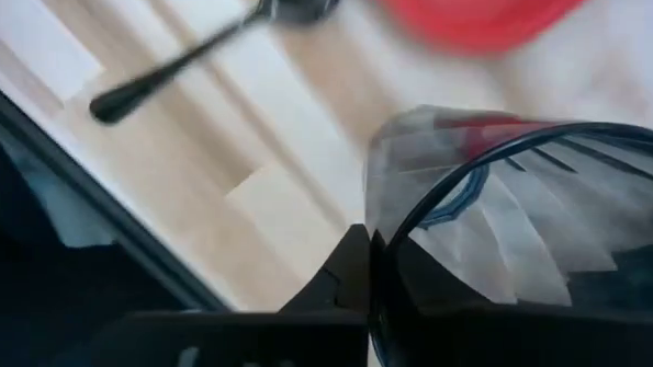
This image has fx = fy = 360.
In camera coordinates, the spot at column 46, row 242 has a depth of 22.4 centimetres.
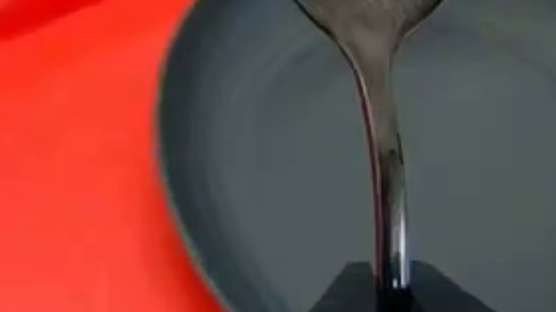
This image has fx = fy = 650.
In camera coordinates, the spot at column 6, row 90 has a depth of 27.9 centimetres.
